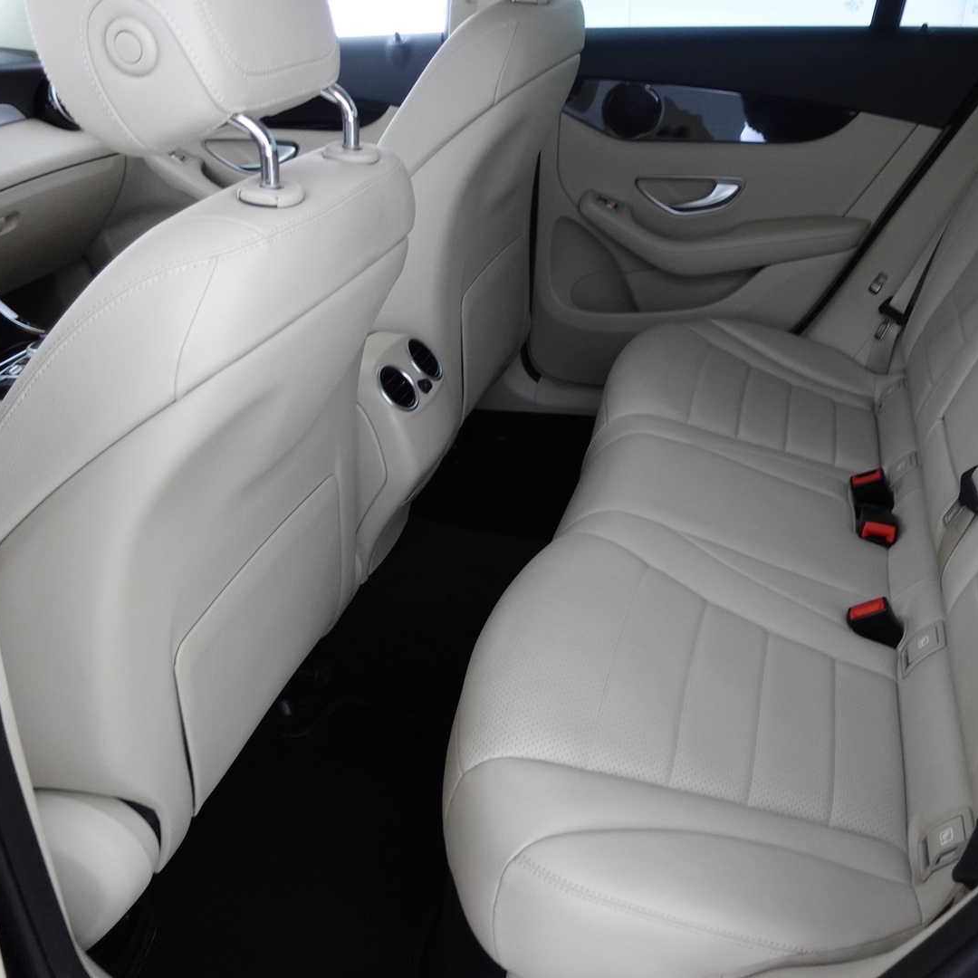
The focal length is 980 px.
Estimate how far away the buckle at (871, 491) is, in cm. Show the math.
Opposite edges: (849, 490), (892, 490)
True size ≈ 6.3 cm
Size in pixels = 892 - 849 = 43 px
Depth = focal length · true size / size in pixels = 980 · 6.3 / 43 = 143.6 cm
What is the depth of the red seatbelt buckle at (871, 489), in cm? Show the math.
Opposite edges: (849, 491), (892, 491)
True size ≈ 6.3 cm
Size in pixels = 892 - 849 = 43 px
Depth = focal length · true size / size in pixels = 980 · 6.3 / 43 = 143.6 cm
